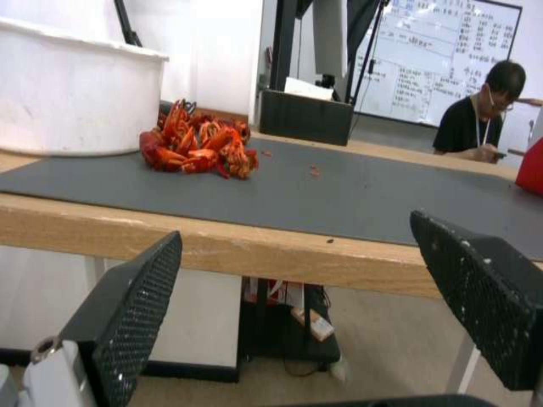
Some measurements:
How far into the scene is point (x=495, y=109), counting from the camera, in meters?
1.76
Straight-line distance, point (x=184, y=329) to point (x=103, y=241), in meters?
0.91
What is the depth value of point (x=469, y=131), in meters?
1.86
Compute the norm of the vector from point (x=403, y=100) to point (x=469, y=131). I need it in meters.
0.88
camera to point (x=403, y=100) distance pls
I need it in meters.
2.65
